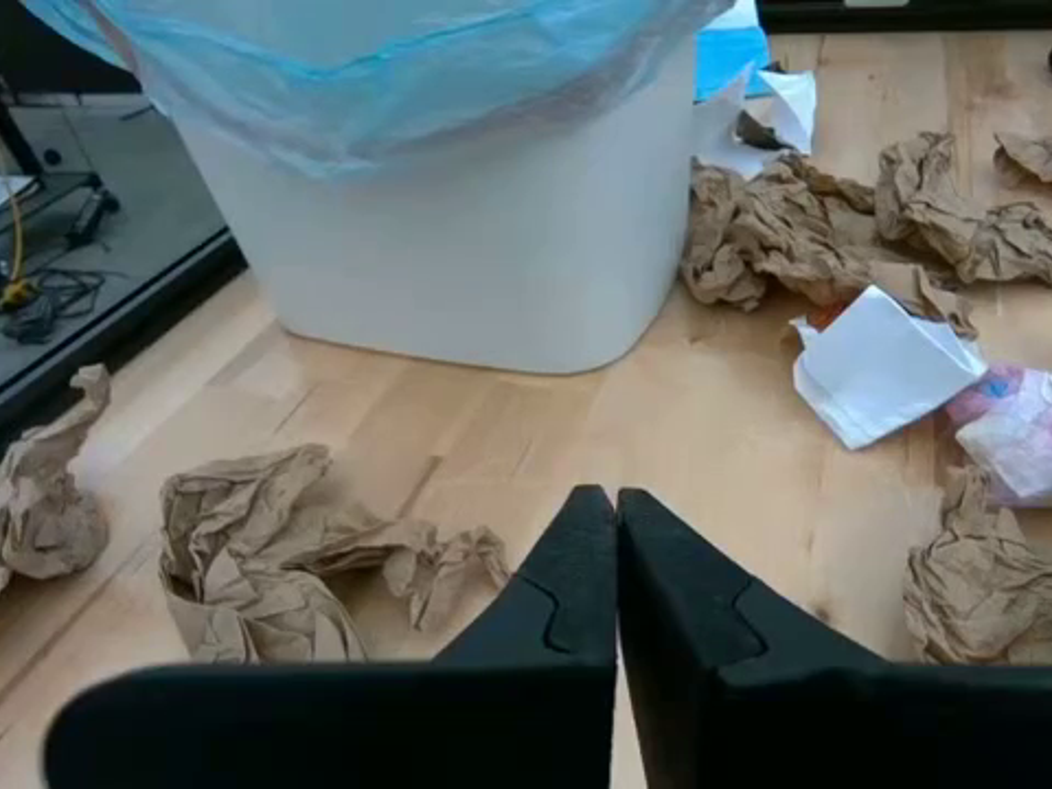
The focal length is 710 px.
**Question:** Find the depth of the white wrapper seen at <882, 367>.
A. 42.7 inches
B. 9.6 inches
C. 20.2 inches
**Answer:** B.

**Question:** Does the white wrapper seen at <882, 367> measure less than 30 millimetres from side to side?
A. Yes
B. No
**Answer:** B.

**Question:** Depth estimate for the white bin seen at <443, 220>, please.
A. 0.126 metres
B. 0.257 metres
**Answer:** B.

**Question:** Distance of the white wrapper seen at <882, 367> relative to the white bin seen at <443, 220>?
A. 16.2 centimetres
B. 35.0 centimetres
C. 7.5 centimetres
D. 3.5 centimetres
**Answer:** A.

